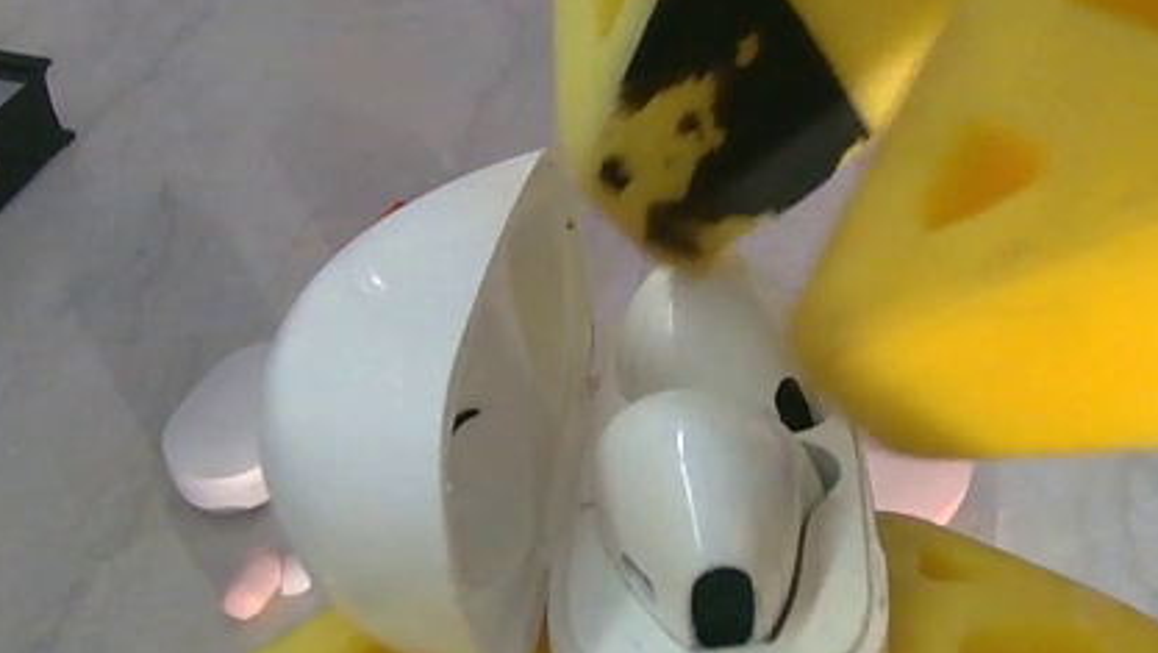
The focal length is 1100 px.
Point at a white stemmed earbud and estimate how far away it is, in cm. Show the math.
Location: (709, 490)
Endpoints: (594, 480), (798, 552)
Size in pixels = sqrt((798 - 594)^2 + (552 - 480)^2) = 216 px
Physical size ≈ 1.3 cm
Depth = focal length * physical size / size in pixels = 1100 * 1.3 / 216 = 6.6 cm
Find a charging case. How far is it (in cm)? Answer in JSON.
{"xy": [431, 365], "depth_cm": 5.6}
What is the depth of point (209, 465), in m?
0.340
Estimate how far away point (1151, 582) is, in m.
0.369
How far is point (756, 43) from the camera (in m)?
0.075
